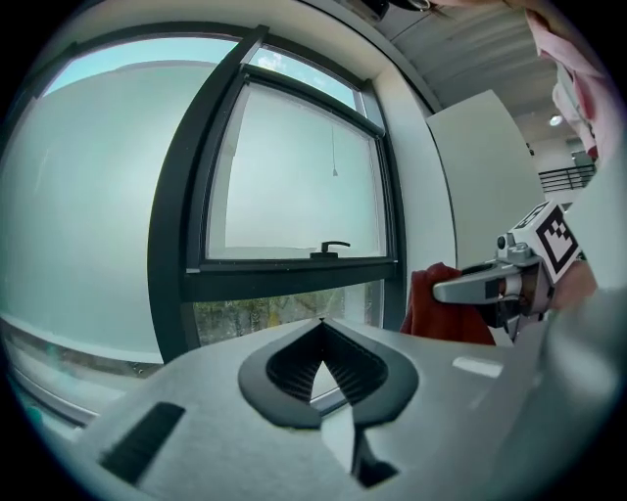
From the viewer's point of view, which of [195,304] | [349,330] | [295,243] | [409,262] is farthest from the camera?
[409,262]

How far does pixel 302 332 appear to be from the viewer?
0.290 feet

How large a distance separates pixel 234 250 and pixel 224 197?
0.173 meters

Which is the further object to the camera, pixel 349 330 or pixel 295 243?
pixel 295 243

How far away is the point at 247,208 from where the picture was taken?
0.444m

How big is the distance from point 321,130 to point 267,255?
655 mm

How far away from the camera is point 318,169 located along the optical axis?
59.9 cm

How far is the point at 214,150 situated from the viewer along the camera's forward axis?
0.321 meters

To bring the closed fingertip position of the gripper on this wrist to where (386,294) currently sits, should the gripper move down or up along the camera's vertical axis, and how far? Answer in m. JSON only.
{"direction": "down", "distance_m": 0.208}

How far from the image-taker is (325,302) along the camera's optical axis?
23.40 inches

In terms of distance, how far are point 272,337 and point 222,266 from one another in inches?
12.57

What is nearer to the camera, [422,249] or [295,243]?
[295,243]

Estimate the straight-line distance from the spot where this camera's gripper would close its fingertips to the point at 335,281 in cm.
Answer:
41.9

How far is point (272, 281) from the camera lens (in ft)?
1.322

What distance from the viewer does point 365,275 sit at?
1.985ft

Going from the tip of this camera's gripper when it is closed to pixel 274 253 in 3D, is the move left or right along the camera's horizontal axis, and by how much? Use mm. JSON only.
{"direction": "left", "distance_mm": 145}

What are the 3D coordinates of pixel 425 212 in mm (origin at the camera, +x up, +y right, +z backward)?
(179, 560, -651)

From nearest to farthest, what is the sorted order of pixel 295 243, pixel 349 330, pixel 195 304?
pixel 349 330 → pixel 195 304 → pixel 295 243

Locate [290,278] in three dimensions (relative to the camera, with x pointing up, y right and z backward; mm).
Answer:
(-92, -77, -432)

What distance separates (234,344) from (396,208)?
33.85 inches

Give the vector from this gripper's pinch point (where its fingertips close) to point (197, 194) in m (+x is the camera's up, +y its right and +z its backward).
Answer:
(0.186, -0.303, -0.190)

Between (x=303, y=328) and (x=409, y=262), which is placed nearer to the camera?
(x=303, y=328)

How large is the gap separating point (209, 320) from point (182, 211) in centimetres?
31.6

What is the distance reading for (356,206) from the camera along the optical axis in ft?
2.300

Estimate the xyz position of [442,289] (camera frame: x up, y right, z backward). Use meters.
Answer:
(-0.048, 0.144, -0.137)

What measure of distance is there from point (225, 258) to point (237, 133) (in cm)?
45.2

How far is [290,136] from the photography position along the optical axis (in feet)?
1.760
